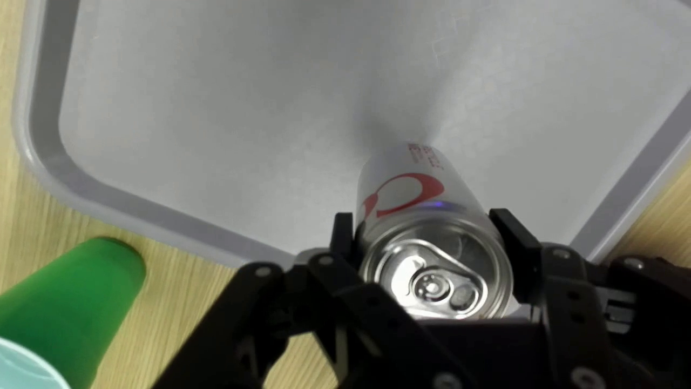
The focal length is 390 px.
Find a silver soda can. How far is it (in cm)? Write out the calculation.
Location: (435, 261)
Edges: (358, 234), (495, 229)
Size in the image = sqrt((495 - 358)**2 + (234 - 229)**2) = 137 px
Physical size ~ 4.8 cm
Distance = focal length * physical size / size in the image = 390 * 4.8 / 137 = 13.7 cm
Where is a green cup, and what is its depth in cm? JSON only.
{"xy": [66, 307], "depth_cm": 23.0}
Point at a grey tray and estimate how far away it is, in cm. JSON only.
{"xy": [209, 109], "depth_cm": 26.4}
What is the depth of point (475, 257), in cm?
13.5
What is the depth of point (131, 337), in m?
0.342
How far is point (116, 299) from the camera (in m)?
0.269
